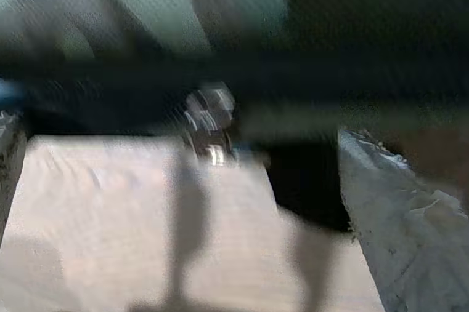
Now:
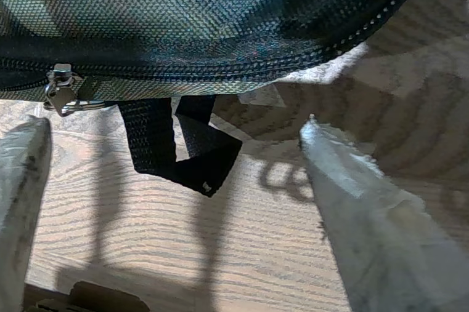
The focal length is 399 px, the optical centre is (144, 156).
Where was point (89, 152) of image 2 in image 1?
[167, 182]
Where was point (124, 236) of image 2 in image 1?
[208, 271]
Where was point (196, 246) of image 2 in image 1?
[296, 283]
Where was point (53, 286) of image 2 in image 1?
out of view
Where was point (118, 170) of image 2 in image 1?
[200, 199]
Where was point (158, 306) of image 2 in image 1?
out of view
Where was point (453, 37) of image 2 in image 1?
out of view
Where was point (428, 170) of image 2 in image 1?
out of view
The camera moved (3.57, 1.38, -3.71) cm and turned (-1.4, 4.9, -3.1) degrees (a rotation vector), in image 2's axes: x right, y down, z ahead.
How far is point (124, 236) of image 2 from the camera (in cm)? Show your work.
Match in image 1: (208, 271)
Lens distortion: small
Corrected for the turn = (208, 271) rotated by (1.4, -4.9, 3.1) degrees = (167, 262)
Disparity in x = 167 − 124 = 43 px
Pixels from centre = 167 − 144 = 23 px
Depth = (focal length × move right − pixels from centre × move ahead) / disparity = (399 × 3.57 − 23 × (-3.71)) / 43 = (1424.43 − (-85.33)) / 43 = 1509.76 / 43 = 35.1 cm
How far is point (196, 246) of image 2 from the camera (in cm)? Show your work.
Match in image 1: (296, 283)
Lens distortion: small
Corrected for the turn = (296, 283) rotated by (1.4, -4.9, 3.1) degrees = (251, 276)
Disparity in x = 251 − 196 = 55 px
Pixels from centre = 251 − 144 = 107 px
Depth = (focal length × move right − pixels from centre × move ahead) / disparity = (399 × 3.57 − 107 × (-3.71)) / 55 = (1424.43 − (-396.97)) / 55 = 1821.4 / 55 = 33.1 cm
